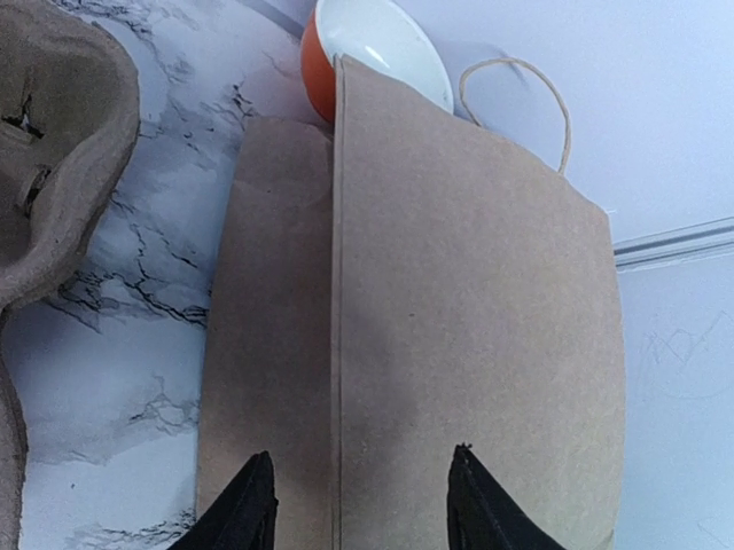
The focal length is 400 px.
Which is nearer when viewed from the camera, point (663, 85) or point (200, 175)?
point (200, 175)

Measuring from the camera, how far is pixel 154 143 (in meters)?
0.171

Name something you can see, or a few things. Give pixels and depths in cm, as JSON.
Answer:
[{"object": "orange bowl", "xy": [367, 52], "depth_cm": 24.6}, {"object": "flat brown paper bag", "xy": [470, 309], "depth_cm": 14.0}]

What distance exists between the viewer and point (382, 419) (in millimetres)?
104

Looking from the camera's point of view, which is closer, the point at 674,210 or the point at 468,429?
the point at 468,429

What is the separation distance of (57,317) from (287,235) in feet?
0.375

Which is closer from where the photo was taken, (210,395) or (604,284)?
(210,395)

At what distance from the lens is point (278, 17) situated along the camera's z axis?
238 millimetres

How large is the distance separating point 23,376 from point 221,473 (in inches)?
3.90

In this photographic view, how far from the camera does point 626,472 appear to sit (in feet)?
1.247

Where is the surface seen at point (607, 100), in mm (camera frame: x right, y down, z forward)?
(217, -149, 275)

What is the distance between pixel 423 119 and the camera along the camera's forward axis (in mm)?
160

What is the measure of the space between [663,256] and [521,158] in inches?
15.95

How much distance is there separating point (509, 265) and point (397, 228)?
6.4cm

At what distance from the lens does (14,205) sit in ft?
0.367

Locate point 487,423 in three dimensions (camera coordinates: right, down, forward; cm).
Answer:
(4.7, 5.5, 13.0)

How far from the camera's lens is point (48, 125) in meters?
0.119

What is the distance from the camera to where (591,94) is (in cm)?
27.6
